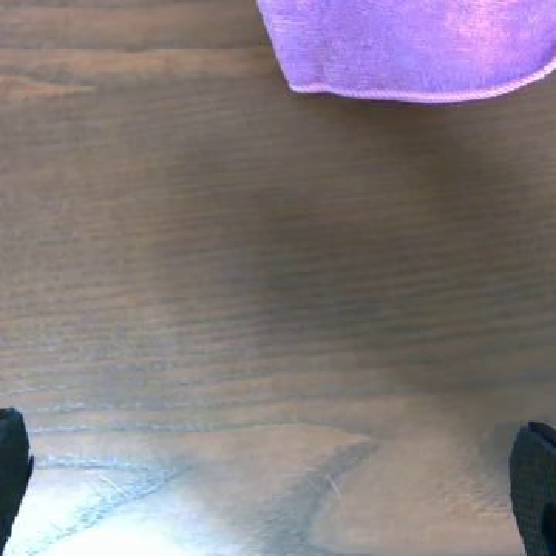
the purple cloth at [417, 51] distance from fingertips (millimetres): 213
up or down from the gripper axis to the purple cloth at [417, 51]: up
